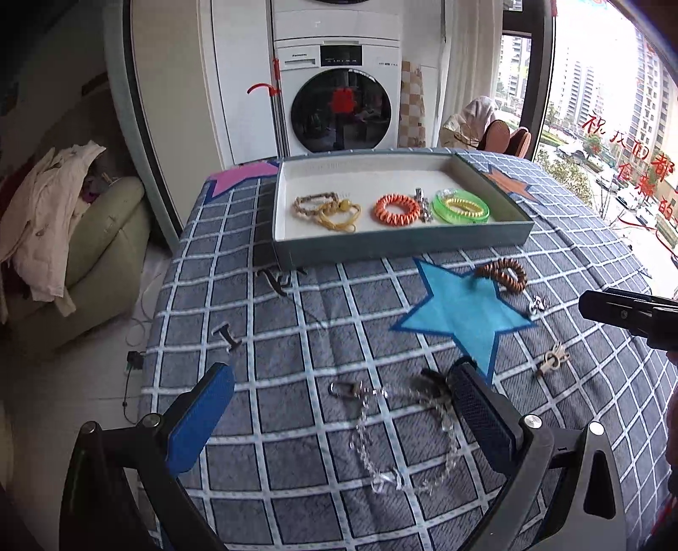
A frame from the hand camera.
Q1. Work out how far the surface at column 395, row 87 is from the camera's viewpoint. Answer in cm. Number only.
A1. 98.9

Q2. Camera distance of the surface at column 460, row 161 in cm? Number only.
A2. 36.1

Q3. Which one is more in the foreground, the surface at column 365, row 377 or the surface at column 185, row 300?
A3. surface at column 365, row 377

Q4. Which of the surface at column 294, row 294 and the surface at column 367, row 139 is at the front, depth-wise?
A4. surface at column 294, row 294

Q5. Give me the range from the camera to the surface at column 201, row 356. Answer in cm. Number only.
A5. 18.3

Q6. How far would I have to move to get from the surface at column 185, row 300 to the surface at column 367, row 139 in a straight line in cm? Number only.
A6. 125.9

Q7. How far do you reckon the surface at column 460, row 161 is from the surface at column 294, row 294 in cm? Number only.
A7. 35.0

